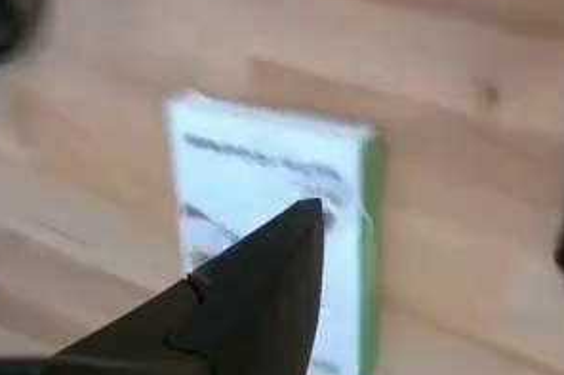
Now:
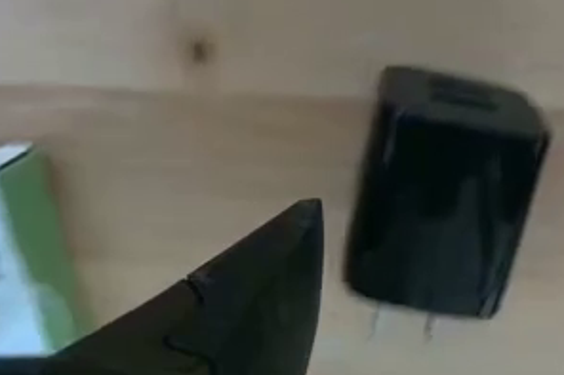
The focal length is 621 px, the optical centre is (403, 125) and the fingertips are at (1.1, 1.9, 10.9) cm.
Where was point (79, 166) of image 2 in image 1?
[404, 148]
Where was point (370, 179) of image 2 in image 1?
out of view
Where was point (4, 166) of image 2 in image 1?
[364, 140]
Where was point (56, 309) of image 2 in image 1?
[368, 229]
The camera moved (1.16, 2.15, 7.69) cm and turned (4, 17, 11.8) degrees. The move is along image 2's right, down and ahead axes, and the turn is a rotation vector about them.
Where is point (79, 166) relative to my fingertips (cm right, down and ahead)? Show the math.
In image 1: (404, 148)
Lens distortion: small
With the camera's turn undone = (404, 148) rotated by (-4, -17, -11.8) degrees = (225, 213)
Parallax in x = 225 - 79 = 146 px
Pixels from centre = 225 - 403 = -178 px
Depth = (focal length * move right - pixels from centre * move ahead) / parallax = (621 * 1.16 - (-178) * 7.69) / 146 = (720.36 - (-1368.82)) / 146 = 2089.18 / 146 = 14.3 cm
Right of the camera = (x - centre x) * depth / focal length = (79 - 403) * 14.3 / 621 = -7.5 cm
Down from the camera = (y - centre y) * depth / focal length = (166 - 125) * 14.3 / 621 = 0.9 cm
From the fingertips = (right, down, depth) - fingertips = (-7.5, 0.9, 14.3) - (1.1, 1.9, 10.9) = (-8.6, -1.0, 3.4) cm
Between the fingers? no
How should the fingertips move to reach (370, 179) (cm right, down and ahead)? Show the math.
In image 1: out of view, so can't triangulate
Depth ~ 11.9 cm
Right of the camera = (x - centre x) * depth / focal length = (370 - 403) * 11.9 / 621 = -0.6 cm
Down from the camera = (y - centre y) * depth / focal length = (179 - 125) * 11.9 / 621 = 1.0 cm
From the fingertips = (right, down, depth) - fingertips = (-0.6, 1.0, 11.9) - (1.1, 1.9, 10.9) = (-1.7, -0.9, 1.0) cm
Between the fingers? maybe
